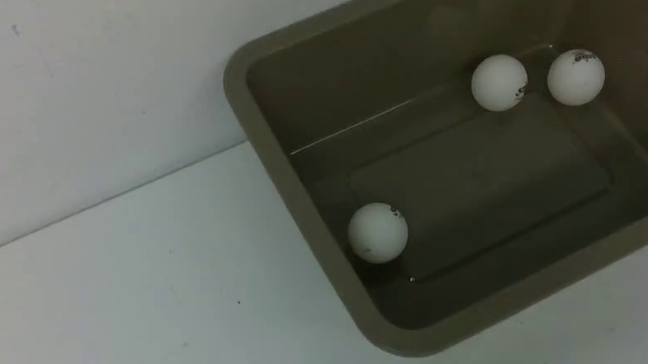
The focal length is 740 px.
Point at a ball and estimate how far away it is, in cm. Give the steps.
Pixel: (500, 76)
Edges: (499, 54), (499, 111)
Apparent span = 111 − 54 = 57 px
Actual span ≈ 3.9 cm
Depth = focal length × actual span / apparent span = 740 × 3.9 / 57 = 50.6 cm
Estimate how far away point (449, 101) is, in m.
0.559
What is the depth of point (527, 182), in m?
0.533
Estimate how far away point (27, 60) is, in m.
0.381
